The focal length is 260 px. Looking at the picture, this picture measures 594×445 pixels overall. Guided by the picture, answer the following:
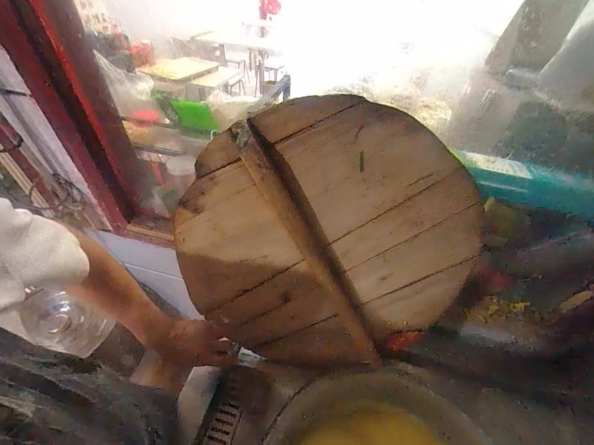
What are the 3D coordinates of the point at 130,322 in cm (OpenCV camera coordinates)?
(-27.7, 16.6, 43.7)

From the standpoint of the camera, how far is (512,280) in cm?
55.6

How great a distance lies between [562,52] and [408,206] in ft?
1.258

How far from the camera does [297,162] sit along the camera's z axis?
41.1cm

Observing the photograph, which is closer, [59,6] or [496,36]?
[59,6]

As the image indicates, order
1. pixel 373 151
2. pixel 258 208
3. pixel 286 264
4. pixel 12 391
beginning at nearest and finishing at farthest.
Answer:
pixel 12 391
pixel 373 151
pixel 258 208
pixel 286 264

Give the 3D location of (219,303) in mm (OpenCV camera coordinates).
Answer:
(-164, 170, 549)

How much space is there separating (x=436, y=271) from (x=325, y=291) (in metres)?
0.212

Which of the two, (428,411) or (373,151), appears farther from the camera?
(428,411)

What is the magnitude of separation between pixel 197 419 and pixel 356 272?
452 millimetres

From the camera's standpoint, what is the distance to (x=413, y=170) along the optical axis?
0.413 meters

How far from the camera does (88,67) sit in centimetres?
50.1

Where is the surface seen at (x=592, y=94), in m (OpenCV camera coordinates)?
(0.547, -0.237, 0.484)

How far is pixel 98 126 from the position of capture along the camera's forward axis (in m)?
0.574

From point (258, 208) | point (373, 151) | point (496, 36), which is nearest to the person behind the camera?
point (373, 151)

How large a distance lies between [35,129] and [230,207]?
0.470m

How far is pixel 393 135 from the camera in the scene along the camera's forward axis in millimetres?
388

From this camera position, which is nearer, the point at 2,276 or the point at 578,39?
the point at 2,276

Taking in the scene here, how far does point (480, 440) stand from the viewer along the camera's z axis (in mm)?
549

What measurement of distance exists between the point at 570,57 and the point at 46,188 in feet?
3.689

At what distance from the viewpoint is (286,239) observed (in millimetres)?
473

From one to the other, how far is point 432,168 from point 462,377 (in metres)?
0.531

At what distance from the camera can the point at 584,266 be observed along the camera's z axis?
1.612 feet
